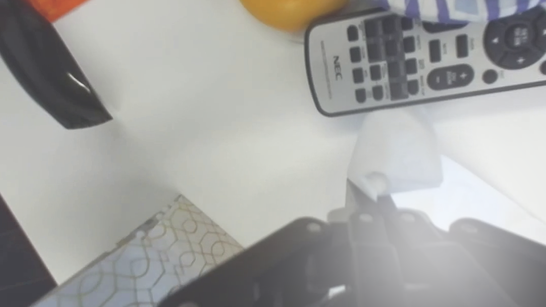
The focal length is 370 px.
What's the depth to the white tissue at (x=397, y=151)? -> 152 millimeters.
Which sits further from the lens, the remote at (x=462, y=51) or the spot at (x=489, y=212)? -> The spot at (x=489, y=212).
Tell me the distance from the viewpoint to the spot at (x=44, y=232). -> 298 millimeters.
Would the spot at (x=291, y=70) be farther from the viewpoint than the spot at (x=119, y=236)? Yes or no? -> No.
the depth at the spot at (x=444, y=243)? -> 102 millimeters.
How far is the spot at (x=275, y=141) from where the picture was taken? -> 240 millimeters.
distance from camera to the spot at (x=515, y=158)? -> 212 millimeters.
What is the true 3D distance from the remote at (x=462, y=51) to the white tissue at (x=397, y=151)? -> 72 millimeters.
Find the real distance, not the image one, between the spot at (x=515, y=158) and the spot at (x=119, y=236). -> 274 millimeters.
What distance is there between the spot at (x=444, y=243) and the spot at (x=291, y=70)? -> 148 millimeters.
